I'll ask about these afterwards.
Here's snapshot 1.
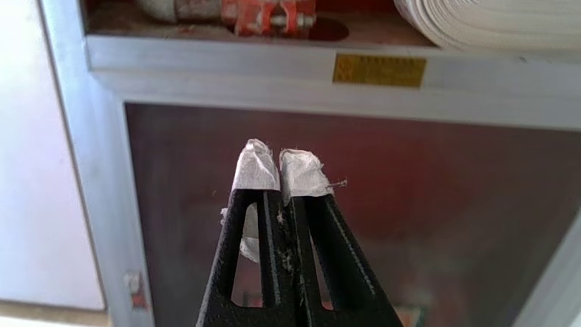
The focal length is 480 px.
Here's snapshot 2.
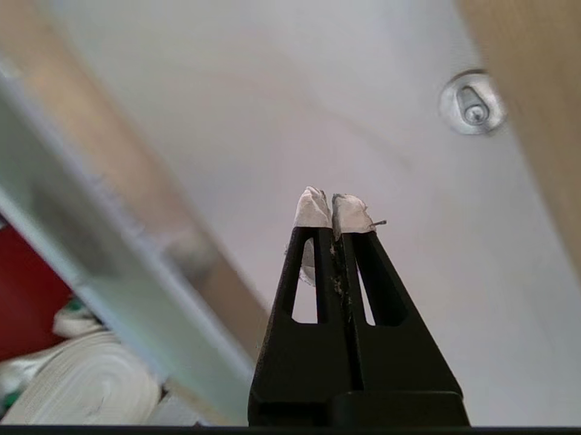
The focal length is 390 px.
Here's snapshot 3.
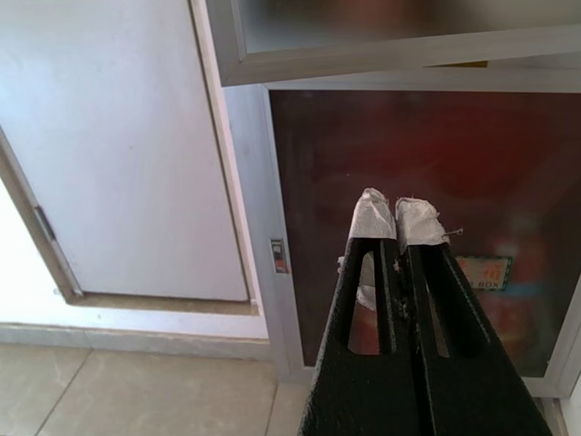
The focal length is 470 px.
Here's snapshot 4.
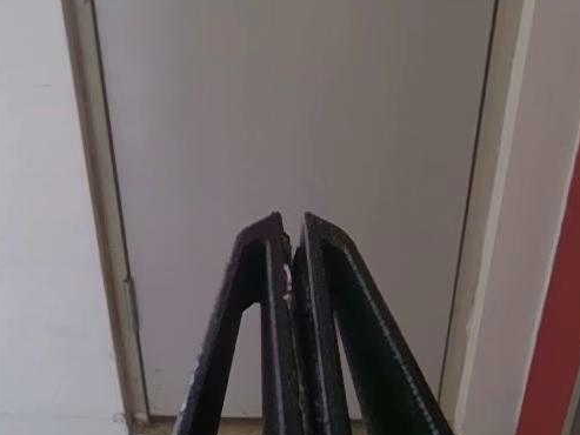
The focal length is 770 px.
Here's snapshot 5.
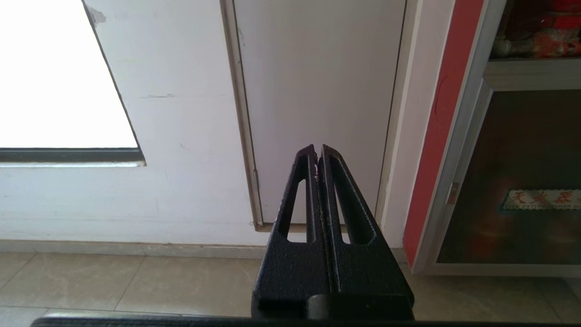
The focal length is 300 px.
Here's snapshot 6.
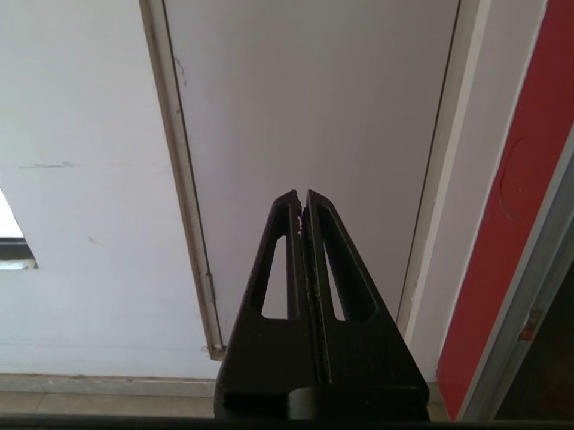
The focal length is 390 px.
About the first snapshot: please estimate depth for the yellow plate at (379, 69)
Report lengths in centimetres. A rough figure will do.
51
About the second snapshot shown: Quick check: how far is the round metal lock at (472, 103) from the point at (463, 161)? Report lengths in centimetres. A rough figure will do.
5
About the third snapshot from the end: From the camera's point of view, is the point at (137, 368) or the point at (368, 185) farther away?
point at (137, 368)
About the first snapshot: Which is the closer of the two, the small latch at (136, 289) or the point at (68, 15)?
point at (68, 15)
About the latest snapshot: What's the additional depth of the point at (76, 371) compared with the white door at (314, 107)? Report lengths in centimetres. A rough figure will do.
47
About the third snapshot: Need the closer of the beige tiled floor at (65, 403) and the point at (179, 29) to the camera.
point at (179, 29)
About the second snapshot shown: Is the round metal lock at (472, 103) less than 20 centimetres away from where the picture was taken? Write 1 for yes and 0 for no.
0
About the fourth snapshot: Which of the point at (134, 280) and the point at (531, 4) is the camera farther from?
point at (134, 280)
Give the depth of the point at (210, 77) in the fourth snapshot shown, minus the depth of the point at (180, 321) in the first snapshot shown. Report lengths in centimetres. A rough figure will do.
28
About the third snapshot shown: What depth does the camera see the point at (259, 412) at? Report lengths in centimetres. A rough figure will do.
131
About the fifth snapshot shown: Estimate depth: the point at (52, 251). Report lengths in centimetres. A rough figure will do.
161
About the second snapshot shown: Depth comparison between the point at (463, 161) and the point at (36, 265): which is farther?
point at (36, 265)
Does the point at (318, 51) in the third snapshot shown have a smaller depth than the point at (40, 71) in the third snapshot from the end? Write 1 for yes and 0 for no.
1
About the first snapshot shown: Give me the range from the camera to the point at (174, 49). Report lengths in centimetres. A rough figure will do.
50
